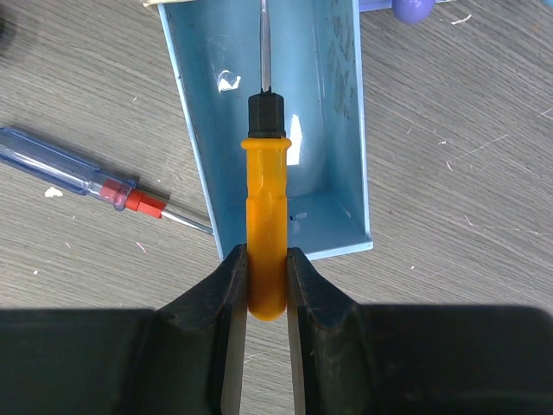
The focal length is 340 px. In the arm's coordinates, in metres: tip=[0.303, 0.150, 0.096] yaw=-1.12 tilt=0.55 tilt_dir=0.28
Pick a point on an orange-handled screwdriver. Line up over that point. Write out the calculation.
Orange-handled screwdriver: pixel (266, 216)
Going straight down, the gripper lands at: (266, 252)
Gap right in the picture ≈ -0.002 m
Gap up in the picture ≈ 0.024 m
Picture right, in the arm's axes = (cos(yaw), sin(yaw)) = (cos(-1.12), sin(-1.12)) = (0.436, -0.900)
Picture up, in the arm's axes = (-sin(yaw), cos(yaw)) = (0.900, 0.436)
Move = gap right × picture right + gap up × picture up = -0.002 × (0.436, -0.900) + 0.024 × (0.900, 0.436) = (0.021, 0.012) m
New position = tip + move = (0.303, 0.150) + (0.021, 0.012) = (0.324, 0.162) m
Distance to move = √(0.021² + 0.012²) = 0.024 m
Already lined up (within 0.02 m)? 0.024 ≥ 0.02, so no
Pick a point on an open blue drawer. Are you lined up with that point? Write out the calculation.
Open blue drawer: pixel (341, 130)
Going straight down, the gripper lands at: (266, 252)
Gap right in the picture ≈ 0.042 m
Gap up in the picture ≈ 0.048 m
Picture right, in the arm's axes = (cos(yaw), sin(yaw)) = (cos(-1.12), sin(-1.12)) = (0.436, -0.900)
Picture up, in the arm's axes = (-sin(yaw), cos(yaw)) = (0.900, 0.436)
Move = gap right × picture right + gap up × picture up = 0.042 × (0.436, -0.900) + 0.048 × (0.900, 0.436) = (0.062, -0.017) m
New position = tip + move = (0.303, 0.150) + (0.062, -0.017) = (0.365, 0.133) m
Distance to move = √(0.062² + (-0.017)²) = 0.064 m
Lined up (within 0.02 m)? 0.064 ≥ 0.02, so no
